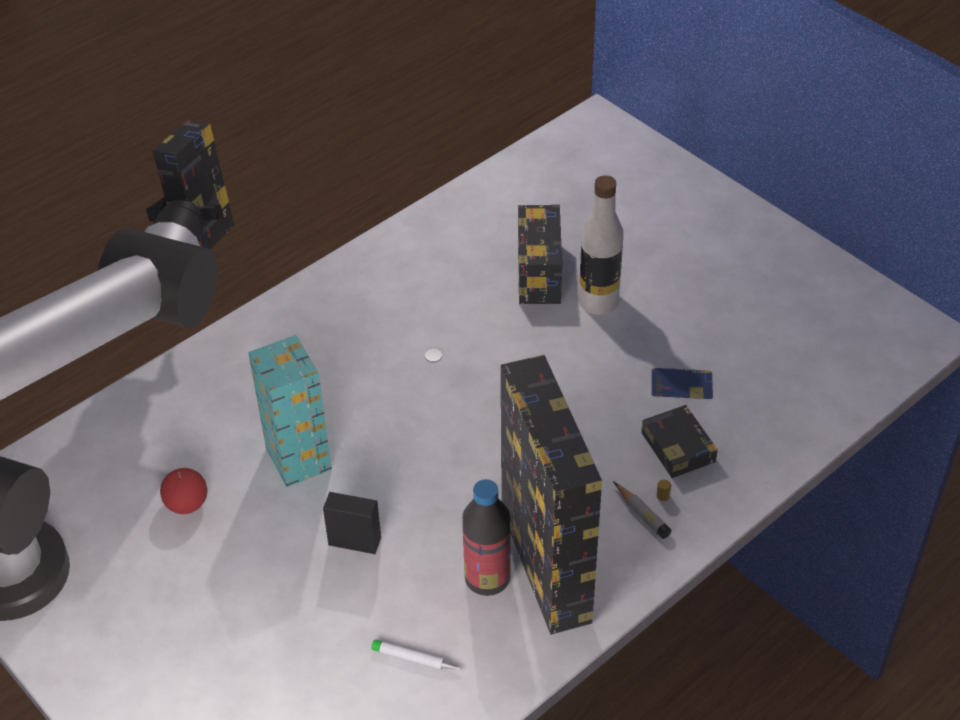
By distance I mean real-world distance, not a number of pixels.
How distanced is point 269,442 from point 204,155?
42.6 centimetres

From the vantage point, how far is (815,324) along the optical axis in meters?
2.265

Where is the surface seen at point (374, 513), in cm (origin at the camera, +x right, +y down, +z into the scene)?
(-13.3, 19.4, 195.1)

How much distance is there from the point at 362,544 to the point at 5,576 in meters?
0.445

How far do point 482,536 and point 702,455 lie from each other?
0.370m

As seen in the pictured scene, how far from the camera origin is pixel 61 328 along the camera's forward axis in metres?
1.818

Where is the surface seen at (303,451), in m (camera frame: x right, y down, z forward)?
(-0.233, 0.121, 2.038)

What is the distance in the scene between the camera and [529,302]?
2298 millimetres

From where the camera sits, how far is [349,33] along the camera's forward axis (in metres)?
4.364

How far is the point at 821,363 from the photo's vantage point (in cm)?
221.2

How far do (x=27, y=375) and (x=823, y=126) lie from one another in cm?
119.4

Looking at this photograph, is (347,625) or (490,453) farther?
(490,453)

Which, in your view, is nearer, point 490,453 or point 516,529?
point 516,529

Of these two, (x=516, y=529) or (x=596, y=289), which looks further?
(x=596, y=289)

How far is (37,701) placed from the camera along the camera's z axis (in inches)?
73.18

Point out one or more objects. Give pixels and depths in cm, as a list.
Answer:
- cylinder [663,490]: 203.0 cm
- box [291,410]: 197.2 cm

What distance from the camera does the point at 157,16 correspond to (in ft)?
14.548

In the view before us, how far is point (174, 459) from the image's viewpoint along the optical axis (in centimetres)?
211.0
